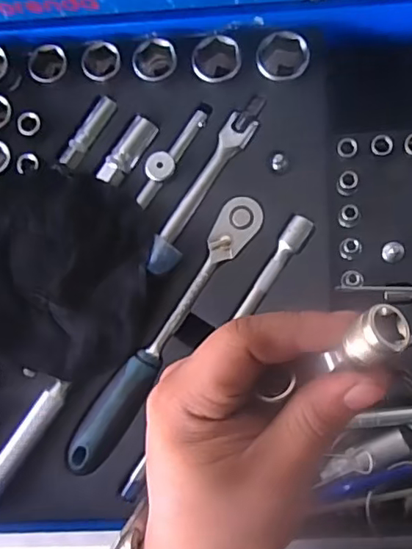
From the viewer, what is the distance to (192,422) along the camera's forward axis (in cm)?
19.6

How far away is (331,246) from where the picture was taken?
40.4cm

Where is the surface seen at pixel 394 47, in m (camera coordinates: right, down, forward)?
(0.149, -0.177, 0.418)

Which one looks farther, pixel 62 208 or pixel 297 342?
pixel 62 208

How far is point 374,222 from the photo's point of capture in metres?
0.404

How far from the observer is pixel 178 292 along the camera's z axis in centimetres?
42.2

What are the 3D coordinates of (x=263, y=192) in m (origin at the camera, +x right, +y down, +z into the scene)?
(0.047, -0.063, 0.424)

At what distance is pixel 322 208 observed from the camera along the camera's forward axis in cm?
41.1

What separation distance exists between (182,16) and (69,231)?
0.632 ft

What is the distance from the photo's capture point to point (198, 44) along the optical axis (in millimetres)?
435

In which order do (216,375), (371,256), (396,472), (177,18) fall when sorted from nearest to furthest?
(216,375) < (396,472) < (371,256) < (177,18)

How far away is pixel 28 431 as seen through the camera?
41.5cm

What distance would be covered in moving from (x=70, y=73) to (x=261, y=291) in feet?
0.769

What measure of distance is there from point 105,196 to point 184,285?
9.3cm

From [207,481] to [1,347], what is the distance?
28.1 centimetres

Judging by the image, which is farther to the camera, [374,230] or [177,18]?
[177,18]

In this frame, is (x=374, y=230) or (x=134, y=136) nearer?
(x=374, y=230)

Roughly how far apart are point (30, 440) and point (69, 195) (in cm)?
18.7

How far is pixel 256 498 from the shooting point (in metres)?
0.195

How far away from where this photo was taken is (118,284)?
1.361ft

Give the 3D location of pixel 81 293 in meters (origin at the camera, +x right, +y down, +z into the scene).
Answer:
(-0.090, 0.016, 0.417)

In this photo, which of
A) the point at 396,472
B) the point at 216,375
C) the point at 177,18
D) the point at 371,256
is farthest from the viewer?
the point at 177,18

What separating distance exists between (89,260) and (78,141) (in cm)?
10.2
